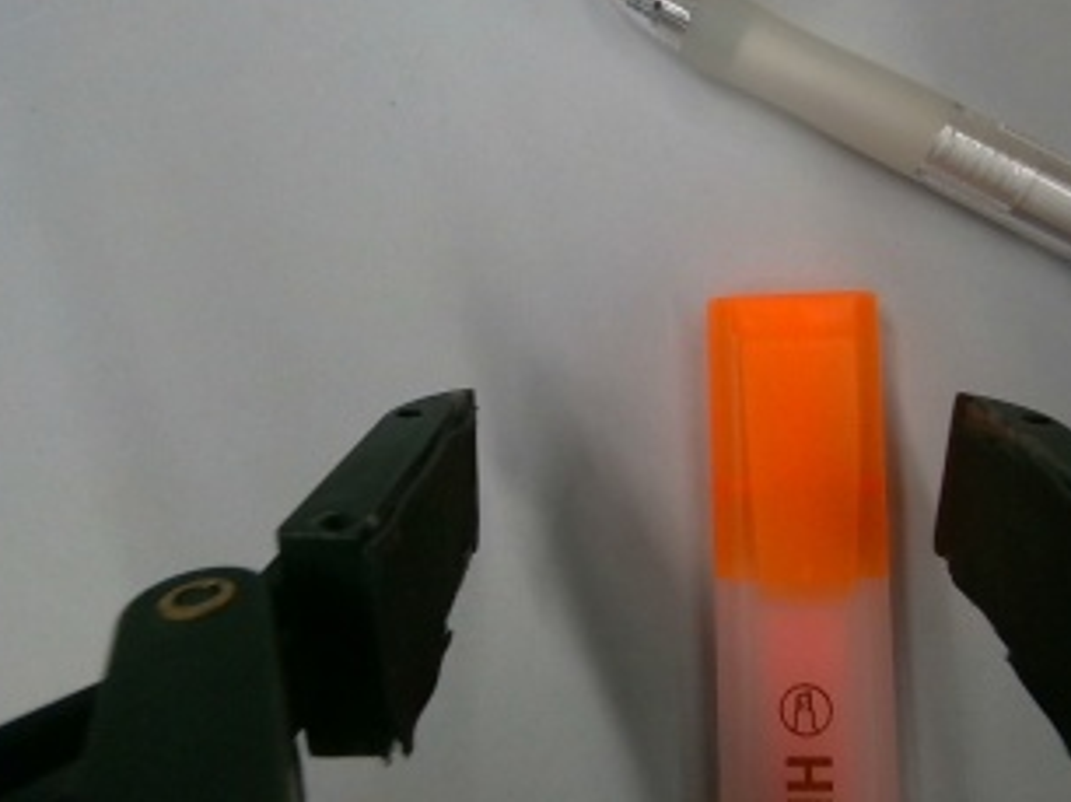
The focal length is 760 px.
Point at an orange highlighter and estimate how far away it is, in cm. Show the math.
Pixel: (806, 681)
Edges: (717, 550), (888, 545)
Span in the image = √((888 − 717)² + (550 − 545)²) = 171 px
Real span ≈ 2.3 cm
Depth = focal length × real span ÷ span in the image = 760 × 2.3 ÷ 171 = 10.2 cm
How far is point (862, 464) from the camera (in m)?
0.100
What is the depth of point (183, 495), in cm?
11.8
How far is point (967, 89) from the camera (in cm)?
11.1
